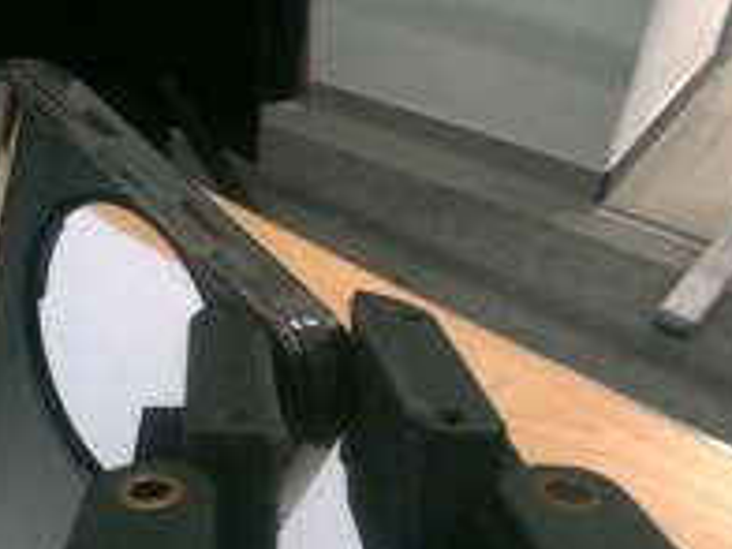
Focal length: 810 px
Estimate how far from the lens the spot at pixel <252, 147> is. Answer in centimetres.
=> The depth of the spot at pixel <252, 147> is 160 centimetres.
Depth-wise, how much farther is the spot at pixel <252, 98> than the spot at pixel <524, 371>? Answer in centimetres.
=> The front-to-back separation from the spot at pixel <524, 371> back to the spot at pixel <252, 98> is 103 centimetres.
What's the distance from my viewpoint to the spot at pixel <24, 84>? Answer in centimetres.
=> The z-distance from the camera to the spot at pixel <24, 84> is 12 centimetres.
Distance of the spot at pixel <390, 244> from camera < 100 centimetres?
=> No.
